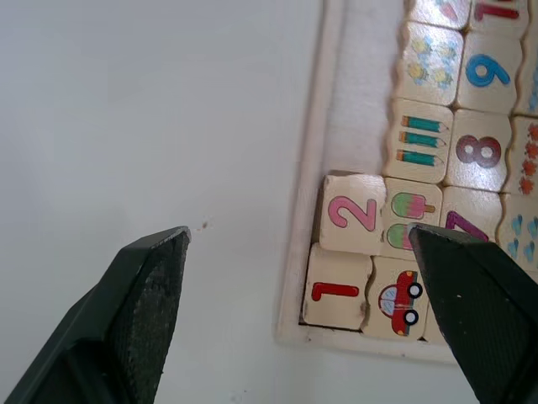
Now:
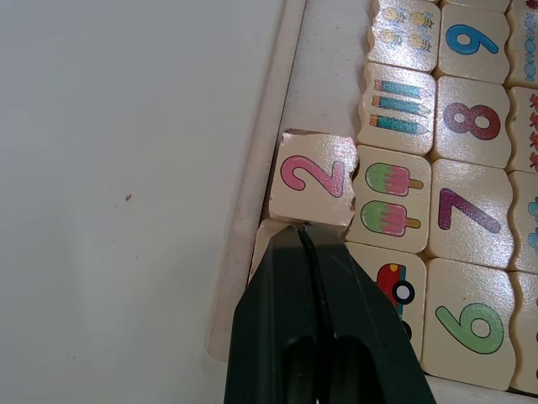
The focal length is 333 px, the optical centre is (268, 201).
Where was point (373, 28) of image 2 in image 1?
[403, 61]
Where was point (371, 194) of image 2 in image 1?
[395, 219]
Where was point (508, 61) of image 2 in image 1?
[516, 91]
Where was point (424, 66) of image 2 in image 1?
[444, 99]
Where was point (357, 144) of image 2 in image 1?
[385, 177]
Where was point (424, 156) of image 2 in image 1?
[438, 184]
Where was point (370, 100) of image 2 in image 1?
[397, 136]
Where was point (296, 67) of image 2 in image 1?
[334, 101]
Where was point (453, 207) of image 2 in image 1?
[456, 226]
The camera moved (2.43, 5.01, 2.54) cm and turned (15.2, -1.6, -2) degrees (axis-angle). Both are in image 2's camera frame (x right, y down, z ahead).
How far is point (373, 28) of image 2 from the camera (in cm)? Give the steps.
Same point in image 1: (403, 61)
Lens distortion: small
With the camera's turn undone = (403, 61) rotated by (-15.2, 1.6, 2) degrees = (407, 160)
Disparity in y = 160 - 28 = 132 px
Pixels from centre = 160 - 201 = -41 px
Depth = (focal length * move down - pixels from centre * move ahead) / disparity = (333 * 5.01 - (-41) * 2.54) / 132 = (1668.33 - (-104.14)) / 132 = 1772.47 / 132 = 13.4 cm
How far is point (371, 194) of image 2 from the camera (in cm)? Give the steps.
Same point in image 1: (395, 219)
Lens distortion: small
With the camera's turn undone = (395, 219) rotated by (-15.2, 1.6, 2) degrees = (411, 317)
Disparity in y = 317 - 194 = 123 px
Pixels from centre = 317 - 201 = 116 px
Depth = (focal length * move down - pixels from centre * move ahead) / disparity = (333 * 5.01 - 116 * 2.54) / 123 = (1668.33 - 294.64) / 123 = 1373.69 / 123 = 11.2 cm
